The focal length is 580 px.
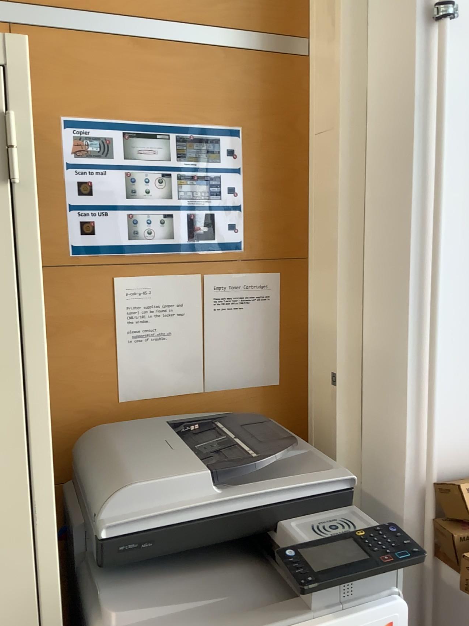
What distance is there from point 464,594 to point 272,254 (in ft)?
2.80

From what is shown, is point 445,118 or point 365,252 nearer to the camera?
point 445,118

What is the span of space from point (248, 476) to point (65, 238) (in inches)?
25.4

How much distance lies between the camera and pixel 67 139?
1.26 meters

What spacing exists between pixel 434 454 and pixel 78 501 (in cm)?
75

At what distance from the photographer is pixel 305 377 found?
1444 millimetres

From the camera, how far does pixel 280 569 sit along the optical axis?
101cm

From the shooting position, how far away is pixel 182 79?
1.35 m

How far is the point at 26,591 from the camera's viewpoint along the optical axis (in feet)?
2.77

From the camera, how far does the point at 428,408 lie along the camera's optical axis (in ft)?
4.07

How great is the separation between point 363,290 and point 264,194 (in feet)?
1.17

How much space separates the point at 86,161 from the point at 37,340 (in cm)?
61

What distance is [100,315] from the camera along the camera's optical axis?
1.34 metres

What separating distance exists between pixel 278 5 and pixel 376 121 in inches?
16.8

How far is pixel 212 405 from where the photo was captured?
58.0 inches

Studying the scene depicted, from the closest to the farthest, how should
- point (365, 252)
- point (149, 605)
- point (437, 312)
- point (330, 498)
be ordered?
point (149, 605) < point (330, 498) < point (437, 312) < point (365, 252)

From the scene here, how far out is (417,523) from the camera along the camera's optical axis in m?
1.26

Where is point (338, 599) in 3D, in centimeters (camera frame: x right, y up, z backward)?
(17, -46, -93)

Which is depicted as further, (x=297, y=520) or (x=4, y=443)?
(x=297, y=520)

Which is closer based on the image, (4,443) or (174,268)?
(4,443)

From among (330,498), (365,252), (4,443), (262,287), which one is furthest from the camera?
(262,287)

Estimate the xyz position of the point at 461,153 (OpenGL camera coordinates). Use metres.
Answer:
(0.46, 0.32, -1.18)

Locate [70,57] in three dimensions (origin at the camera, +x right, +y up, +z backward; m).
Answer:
(-0.35, 0.54, -1.24)
